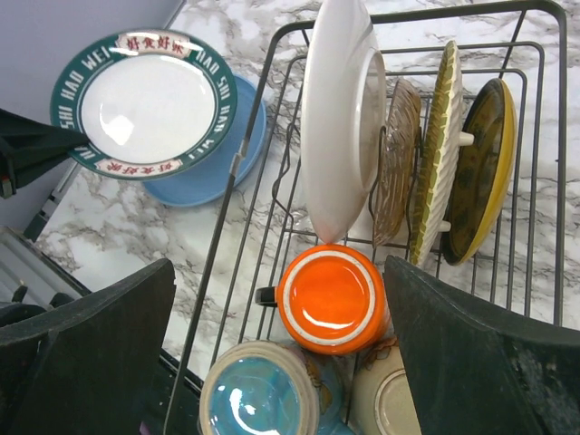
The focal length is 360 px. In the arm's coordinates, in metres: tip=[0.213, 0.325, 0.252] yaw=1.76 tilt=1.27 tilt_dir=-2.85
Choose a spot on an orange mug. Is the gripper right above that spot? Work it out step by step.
Orange mug: at (329, 296)
Going straight down, the gripper lands at: (342, 307)
Error right in the image ≈ -0.009 m
Error up in the image ≈ 0.009 m
Image right, in the arm's axes = (cos(yaw), sin(yaw)) = (cos(1.76), sin(1.76)) = (-0.188, 0.982)
Image up, in the arm's axes = (-sin(yaw), cos(yaw)) = (-0.982, -0.188)
Move = error right × image right + error up × image up = -0.009 × (-0.188, 0.982) + 0.009 × (-0.982, -0.188) = (-0.007, -0.011) m
Target = tip + move = (0.213, 0.325) + (-0.007, -0.011) = (0.206, 0.314) m
Length of the move = √((-0.007)² + (-0.011)²) = 0.013 m
Lined up (within 0.02 m)? 0.013 < 0.02, so yes
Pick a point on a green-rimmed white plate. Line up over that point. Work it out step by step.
Green-rimmed white plate: at (149, 94)
Going straight down, the gripper lands at: (342, 307)
Error right in the image ≈ -0.208 m
Error up in the image ≈ 0.254 m
Image right, in the arm's axes = (cos(yaw), sin(yaw)) = (cos(1.76), sin(1.76)) = (-0.188, 0.982)
Image up, in the arm's axes = (-sin(yaw), cos(yaw)) = (-0.982, -0.188)
Move = error right × image right + error up × image up = -0.208 × (-0.188, 0.982) + 0.254 × (-0.982, -0.188) = (-0.210, -0.252) m
Target = tip + move = (0.213, 0.325) + (-0.210, -0.252) = (0.003, 0.073) m
Length of the move = √((-0.210)² + (-0.252)²) = 0.328 m
Lined up to begin with (within 0.02 m)? 0.328 ≥ 0.02, so no
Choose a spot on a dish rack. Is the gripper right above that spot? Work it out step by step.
Dish rack: at (275, 213)
Going straight down, the gripper lands at: (342, 307)
Error right in the image ≈ -0.094 m
Error up in the image ≈ 0.129 m
Image right, in the arm's axes = (cos(yaw), sin(yaw)) = (cos(1.76), sin(1.76)) = (-0.188, 0.982)
Image up, in the arm's axes = (-sin(yaw), cos(yaw)) = (-0.982, -0.188)
Move = error right × image right + error up × image up = -0.094 × (-0.188, 0.982) + 0.129 × (-0.982, -0.188) = (-0.109, -0.117) m
Target = tip + move = (0.213, 0.325) + (-0.109, -0.117) = (0.104, 0.208) m
Length of the move = √((-0.109)² + (-0.117)²) = 0.160 m
Lined up (within 0.02 m)? 0.160 ≥ 0.02, so no
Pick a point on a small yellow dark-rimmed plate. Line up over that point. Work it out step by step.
Small yellow dark-rimmed plate: at (486, 162)
Going straight down, the gripper lands at: (342, 307)
Error right in the image ≈ 0.109 m
Error up in the image ≈ 0.083 m
Image right, in the arm's axes = (cos(yaw), sin(yaw)) = (cos(1.76), sin(1.76)) = (-0.188, 0.982)
Image up, in the arm's axes = (-sin(yaw), cos(yaw)) = (-0.982, -0.188)
Move = error right × image right + error up × image up = 0.109 × (-0.188, 0.982) + 0.083 × (-0.982, -0.188) = (-0.102, 0.091) m
Target = tip + move = (0.213, 0.325) + (-0.102, 0.091) = (0.111, 0.416) m
Length of the move = √((-0.102)² + 0.091²) = 0.137 m
Lined up to begin with (within 0.02 m)? 0.137 ≥ 0.02, so no
